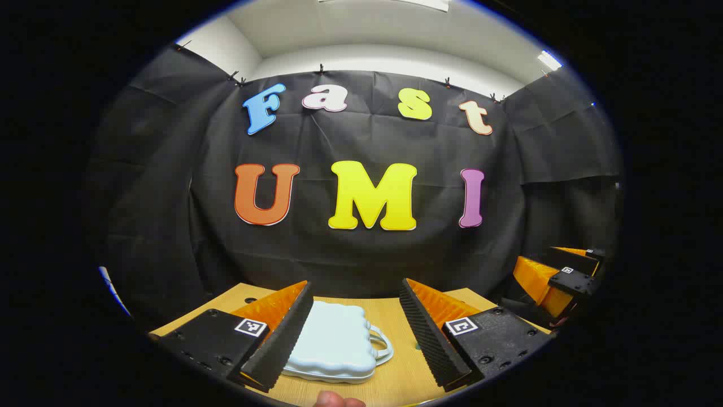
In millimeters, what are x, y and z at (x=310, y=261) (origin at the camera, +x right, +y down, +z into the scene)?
(-192, 246, 682)

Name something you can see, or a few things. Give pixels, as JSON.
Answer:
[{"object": "suitcase", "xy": [334, 344]}, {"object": "matt wood-grain table", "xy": [395, 379]}]

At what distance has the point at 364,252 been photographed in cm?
68.8

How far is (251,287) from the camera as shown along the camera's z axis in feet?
2.036

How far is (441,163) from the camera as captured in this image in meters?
0.709

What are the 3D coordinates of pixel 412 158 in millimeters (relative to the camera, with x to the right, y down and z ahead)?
(225, -231, 705)

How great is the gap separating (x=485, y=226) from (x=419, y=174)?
0.433 meters

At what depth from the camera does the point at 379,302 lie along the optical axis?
0.627 metres

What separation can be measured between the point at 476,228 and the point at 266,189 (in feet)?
3.100

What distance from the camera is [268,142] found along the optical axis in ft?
2.261

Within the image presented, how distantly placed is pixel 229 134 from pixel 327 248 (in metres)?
0.803

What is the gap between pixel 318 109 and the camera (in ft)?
2.283

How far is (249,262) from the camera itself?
2.192ft

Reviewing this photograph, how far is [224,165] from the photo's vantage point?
66.9cm

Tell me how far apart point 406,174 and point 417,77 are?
69.3cm
